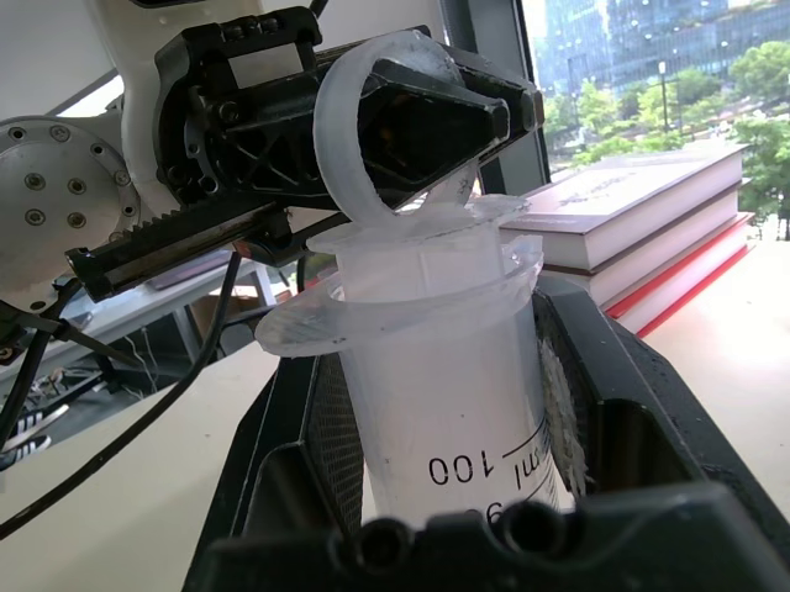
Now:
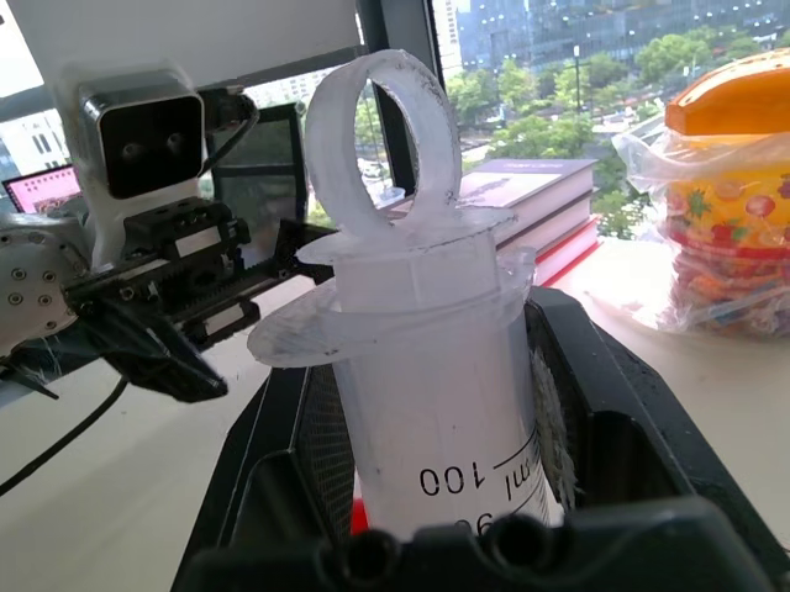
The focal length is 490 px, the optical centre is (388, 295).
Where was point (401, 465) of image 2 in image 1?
moved
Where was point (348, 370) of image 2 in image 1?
moved
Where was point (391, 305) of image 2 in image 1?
moved
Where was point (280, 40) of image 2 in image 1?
hidden
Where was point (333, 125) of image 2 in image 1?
moved
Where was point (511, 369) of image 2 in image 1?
moved
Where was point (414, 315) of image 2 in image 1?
moved
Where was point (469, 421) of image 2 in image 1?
moved
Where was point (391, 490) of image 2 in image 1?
moved
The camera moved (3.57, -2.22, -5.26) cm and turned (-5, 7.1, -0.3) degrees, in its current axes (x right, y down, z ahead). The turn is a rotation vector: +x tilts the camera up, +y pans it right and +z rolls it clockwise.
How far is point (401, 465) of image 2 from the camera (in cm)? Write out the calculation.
Same point in image 1: it moved, so can't triangulate
Depth by eye ~ 8.4 cm
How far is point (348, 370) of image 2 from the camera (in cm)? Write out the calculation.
Same point in image 1: it moved, so can't triangulate
Depth by eye ~ 7.9 cm
